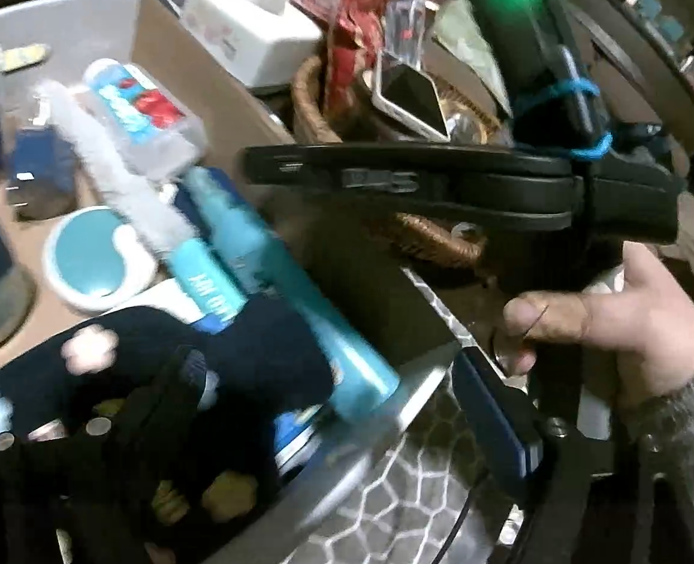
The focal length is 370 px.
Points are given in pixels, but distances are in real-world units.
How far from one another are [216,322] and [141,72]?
230 mm

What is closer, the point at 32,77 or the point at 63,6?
the point at 63,6

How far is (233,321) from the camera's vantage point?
0.542 feet

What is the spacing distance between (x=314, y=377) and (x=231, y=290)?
76mm

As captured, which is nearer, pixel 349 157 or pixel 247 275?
pixel 349 157

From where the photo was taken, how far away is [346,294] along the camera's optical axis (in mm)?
232

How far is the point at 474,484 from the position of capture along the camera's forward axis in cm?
28.9

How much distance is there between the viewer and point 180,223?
0.21 meters

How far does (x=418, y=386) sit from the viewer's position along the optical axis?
6.81 inches

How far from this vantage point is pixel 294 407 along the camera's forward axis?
162 mm

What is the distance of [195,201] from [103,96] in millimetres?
146

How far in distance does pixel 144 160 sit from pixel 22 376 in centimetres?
16.8

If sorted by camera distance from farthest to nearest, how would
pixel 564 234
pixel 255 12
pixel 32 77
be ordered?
1. pixel 255 12
2. pixel 32 77
3. pixel 564 234

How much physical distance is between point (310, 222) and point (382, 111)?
5.19 inches

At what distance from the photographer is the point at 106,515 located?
0.164ft

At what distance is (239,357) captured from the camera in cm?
15.3

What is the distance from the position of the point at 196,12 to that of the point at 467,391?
47.1cm

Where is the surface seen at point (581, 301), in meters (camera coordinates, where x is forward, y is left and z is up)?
(0.116, -0.086, -0.009)

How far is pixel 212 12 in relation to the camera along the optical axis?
31.9 centimetres

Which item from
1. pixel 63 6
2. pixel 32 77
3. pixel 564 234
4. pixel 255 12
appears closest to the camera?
pixel 564 234

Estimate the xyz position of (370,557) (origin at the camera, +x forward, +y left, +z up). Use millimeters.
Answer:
(217, -20, -203)

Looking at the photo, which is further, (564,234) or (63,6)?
(63,6)

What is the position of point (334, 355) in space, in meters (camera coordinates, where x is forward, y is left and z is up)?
(0.181, 0.006, -0.036)
